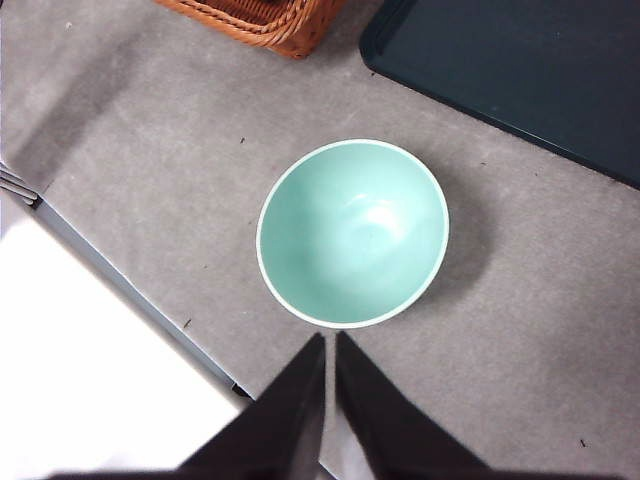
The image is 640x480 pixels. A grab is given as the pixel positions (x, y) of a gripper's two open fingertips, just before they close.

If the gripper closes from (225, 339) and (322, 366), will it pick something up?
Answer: No

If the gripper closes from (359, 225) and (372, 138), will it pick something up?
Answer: Yes

